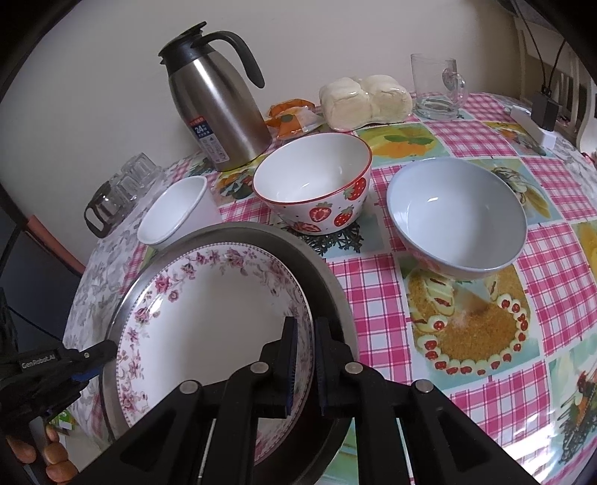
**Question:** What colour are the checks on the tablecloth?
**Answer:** The checks are pink and white.

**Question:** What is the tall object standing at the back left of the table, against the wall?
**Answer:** It's a stainless steel thermos jug with a black lid and handle.

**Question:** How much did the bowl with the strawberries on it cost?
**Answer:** The photo doesn't show what that bowl cost, so I can't tell.

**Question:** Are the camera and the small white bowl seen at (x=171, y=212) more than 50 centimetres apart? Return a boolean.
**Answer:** False

